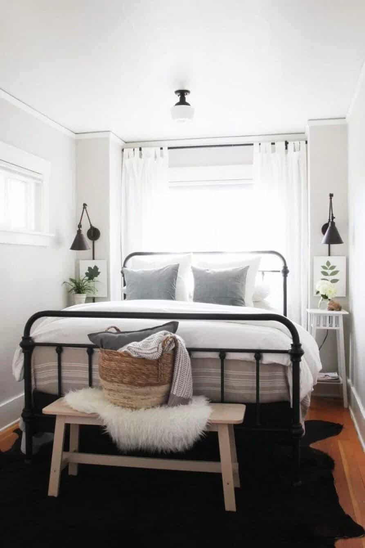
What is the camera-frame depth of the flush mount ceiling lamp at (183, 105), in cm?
346.9
